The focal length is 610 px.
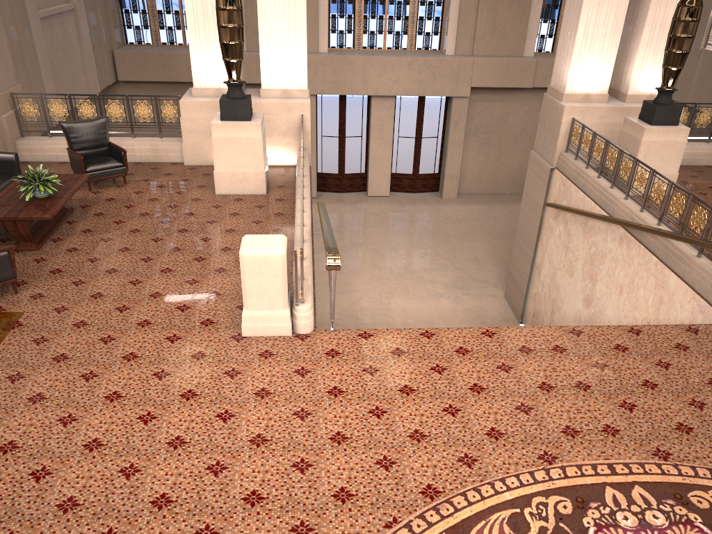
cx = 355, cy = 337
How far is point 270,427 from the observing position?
444 cm

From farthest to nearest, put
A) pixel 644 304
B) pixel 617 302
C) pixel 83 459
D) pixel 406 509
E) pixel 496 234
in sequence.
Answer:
1. pixel 496 234
2. pixel 617 302
3. pixel 644 304
4. pixel 83 459
5. pixel 406 509

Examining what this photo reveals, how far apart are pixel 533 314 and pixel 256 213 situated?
5.60 m

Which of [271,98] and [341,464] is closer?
[341,464]

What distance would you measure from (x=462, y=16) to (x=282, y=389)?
44.5ft

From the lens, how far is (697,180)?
965 centimetres

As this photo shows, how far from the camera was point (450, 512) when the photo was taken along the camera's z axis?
3.83m

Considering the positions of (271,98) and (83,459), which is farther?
(271,98)

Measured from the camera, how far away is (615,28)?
364 inches

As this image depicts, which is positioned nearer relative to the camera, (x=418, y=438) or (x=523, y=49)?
(x=418, y=438)

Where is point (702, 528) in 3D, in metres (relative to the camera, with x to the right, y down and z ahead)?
(2.14, 1.18, 3.78)

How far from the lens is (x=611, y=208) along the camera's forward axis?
27.0 feet

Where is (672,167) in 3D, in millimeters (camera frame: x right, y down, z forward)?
(4549, -2443, 8800)

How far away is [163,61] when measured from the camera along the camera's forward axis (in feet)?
48.8

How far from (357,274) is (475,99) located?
679 cm

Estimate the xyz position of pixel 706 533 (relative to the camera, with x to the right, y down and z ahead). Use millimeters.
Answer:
(2143, 1202, 3751)

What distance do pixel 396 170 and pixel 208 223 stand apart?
10566 millimetres

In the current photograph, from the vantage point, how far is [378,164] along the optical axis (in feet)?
54.9

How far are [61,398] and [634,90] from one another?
373 inches

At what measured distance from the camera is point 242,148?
8.22 metres

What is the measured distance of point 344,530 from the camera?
3.68 m

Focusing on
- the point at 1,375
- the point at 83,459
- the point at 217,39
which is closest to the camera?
the point at 83,459

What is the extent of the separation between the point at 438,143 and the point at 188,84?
6.78 m
